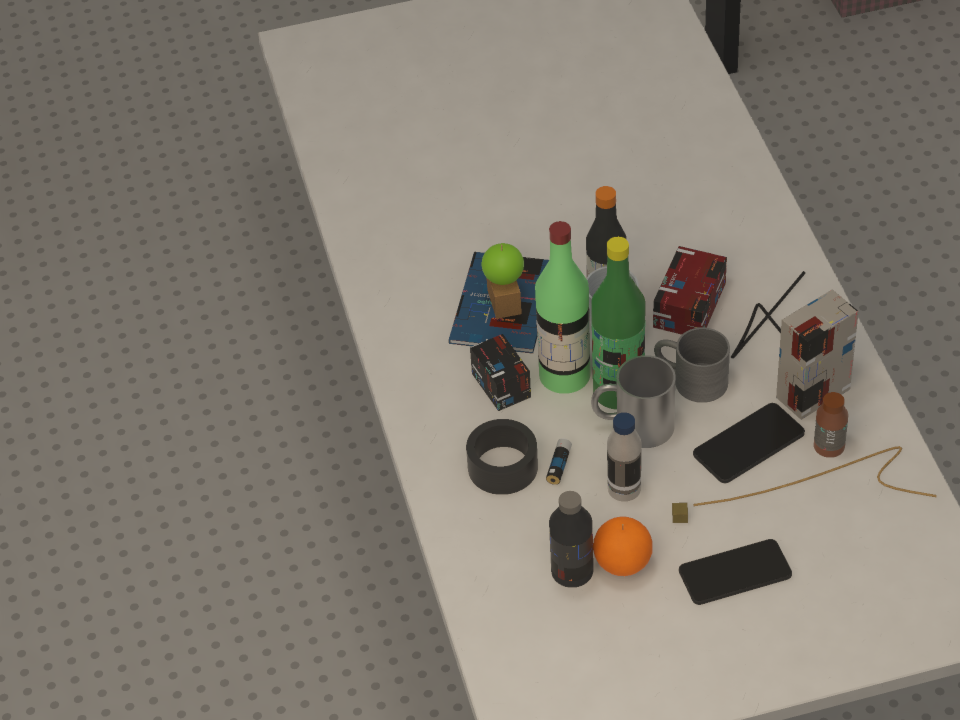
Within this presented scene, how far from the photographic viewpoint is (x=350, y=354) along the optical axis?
4.196 meters

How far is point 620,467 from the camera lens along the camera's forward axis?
310.8 cm

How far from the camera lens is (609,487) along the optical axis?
3.160m

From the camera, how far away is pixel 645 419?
317.9 cm

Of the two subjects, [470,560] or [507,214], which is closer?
[470,560]

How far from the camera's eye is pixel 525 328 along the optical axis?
3.382 metres

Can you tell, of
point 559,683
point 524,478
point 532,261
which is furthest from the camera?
point 532,261

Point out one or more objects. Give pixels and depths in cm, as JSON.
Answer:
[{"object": "bottle", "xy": [831, 426], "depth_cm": 314.7}, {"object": "block", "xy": [680, 512], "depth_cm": 311.7}]

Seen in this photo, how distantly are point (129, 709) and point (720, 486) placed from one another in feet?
3.676

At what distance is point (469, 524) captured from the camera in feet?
10.330

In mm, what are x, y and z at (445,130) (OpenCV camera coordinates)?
(-57, -377, 3704)

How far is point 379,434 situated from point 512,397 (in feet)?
2.682

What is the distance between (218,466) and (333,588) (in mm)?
354

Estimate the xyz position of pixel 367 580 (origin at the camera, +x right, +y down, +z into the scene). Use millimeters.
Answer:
(-192, 376, 3841)

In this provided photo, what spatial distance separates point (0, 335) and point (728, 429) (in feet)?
5.404

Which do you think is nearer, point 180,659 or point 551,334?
point 551,334

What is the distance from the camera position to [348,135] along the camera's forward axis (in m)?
3.707

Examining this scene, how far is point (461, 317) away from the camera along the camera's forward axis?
3404 mm
